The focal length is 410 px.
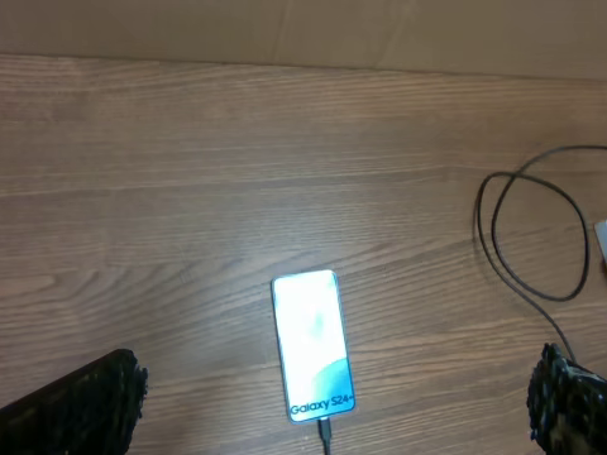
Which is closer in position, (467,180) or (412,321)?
(412,321)

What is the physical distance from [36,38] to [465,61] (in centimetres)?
55.4

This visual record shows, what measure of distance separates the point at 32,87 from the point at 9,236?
172mm

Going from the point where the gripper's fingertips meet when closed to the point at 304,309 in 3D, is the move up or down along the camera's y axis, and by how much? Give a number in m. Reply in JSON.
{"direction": "down", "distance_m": 0.060}

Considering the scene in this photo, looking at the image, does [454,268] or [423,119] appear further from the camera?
[423,119]

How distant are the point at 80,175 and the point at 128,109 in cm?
9.5

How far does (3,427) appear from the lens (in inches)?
2.56

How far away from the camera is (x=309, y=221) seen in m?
0.513

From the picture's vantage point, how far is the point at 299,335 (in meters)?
0.466

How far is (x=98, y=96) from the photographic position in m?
0.499

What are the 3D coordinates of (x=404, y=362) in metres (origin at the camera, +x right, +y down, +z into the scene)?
(0.123, 0.164, 0.490)

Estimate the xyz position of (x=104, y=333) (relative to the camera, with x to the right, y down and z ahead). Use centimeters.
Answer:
(-20.1, 10.8, 43.6)

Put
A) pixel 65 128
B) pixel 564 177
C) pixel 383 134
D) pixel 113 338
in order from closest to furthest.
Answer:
pixel 113 338 → pixel 65 128 → pixel 383 134 → pixel 564 177

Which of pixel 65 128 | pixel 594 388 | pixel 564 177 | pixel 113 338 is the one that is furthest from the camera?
pixel 564 177

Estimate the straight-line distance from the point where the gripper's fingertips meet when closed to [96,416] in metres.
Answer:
0.050

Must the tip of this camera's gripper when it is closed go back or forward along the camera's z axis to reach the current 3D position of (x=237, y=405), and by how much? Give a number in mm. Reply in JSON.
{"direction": "forward", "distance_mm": 346}

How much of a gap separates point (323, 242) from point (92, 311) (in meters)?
0.258

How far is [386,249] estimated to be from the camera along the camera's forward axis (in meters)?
0.524

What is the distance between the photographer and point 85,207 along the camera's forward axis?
0.465m

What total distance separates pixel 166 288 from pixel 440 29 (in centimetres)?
47.0

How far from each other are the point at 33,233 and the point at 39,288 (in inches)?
2.31

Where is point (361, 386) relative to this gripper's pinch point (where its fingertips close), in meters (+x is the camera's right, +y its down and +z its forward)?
(0.059, 0.151, 0.377)

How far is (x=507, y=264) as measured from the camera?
55.7 cm

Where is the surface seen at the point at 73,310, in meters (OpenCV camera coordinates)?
(-0.231, 0.084, 0.436)

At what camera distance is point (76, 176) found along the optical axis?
0.471 meters

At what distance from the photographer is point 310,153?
538mm

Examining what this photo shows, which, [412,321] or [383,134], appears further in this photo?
[383,134]
